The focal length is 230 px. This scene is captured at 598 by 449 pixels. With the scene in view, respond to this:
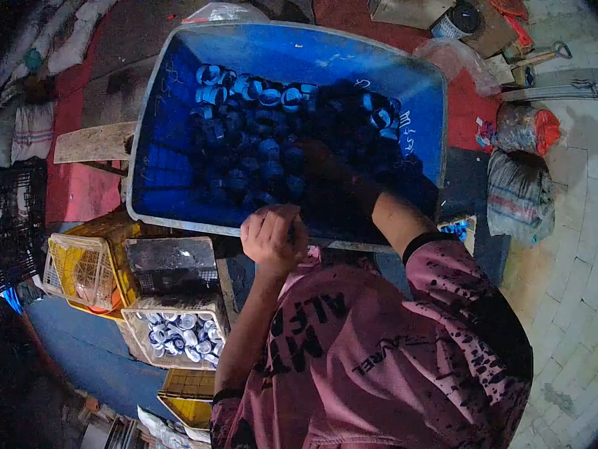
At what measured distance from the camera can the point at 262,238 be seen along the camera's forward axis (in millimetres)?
344

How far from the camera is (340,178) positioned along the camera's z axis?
1.844ft

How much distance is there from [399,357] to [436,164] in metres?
0.387

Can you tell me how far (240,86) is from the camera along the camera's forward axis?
528 millimetres

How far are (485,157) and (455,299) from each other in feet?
5.880

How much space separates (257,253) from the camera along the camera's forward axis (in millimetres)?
349

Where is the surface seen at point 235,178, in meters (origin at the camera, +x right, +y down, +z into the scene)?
(-0.158, -0.114, 0.548)

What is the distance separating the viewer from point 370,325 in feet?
0.799

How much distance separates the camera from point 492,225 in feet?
4.267

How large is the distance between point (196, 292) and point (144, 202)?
570 mm

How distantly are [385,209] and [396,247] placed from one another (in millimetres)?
68

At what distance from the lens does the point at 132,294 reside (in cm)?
86.1

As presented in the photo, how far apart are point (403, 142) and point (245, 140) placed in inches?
16.19

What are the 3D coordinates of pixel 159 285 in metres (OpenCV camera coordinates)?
(-0.639, 0.272, 0.880)

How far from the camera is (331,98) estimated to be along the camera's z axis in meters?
0.569

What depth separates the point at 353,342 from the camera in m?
0.223

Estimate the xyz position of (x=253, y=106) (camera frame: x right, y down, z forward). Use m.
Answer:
(-0.125, -0.315, 0.551)
